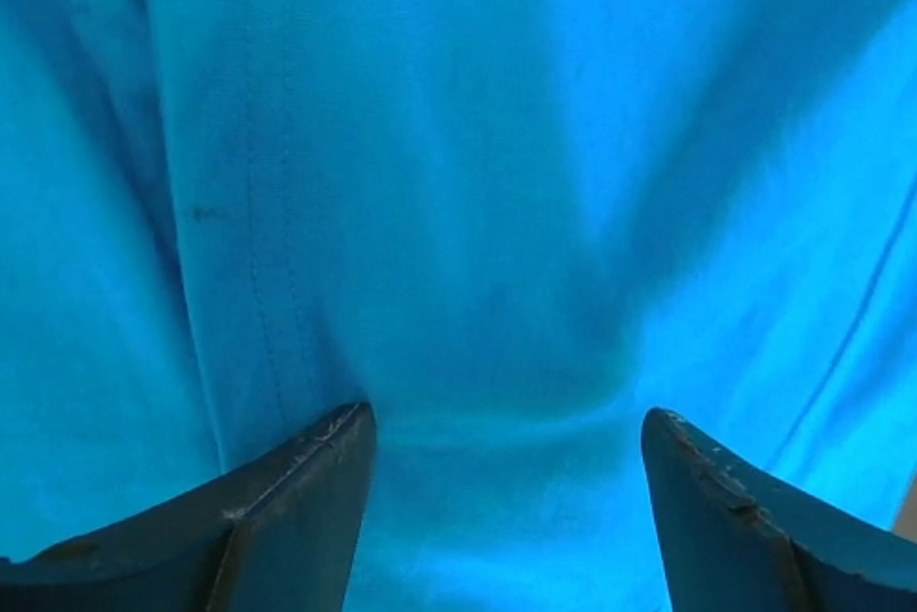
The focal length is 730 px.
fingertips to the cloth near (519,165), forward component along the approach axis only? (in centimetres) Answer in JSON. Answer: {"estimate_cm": 2.8}
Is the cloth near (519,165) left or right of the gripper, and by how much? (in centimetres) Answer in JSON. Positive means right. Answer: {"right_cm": 0.3}
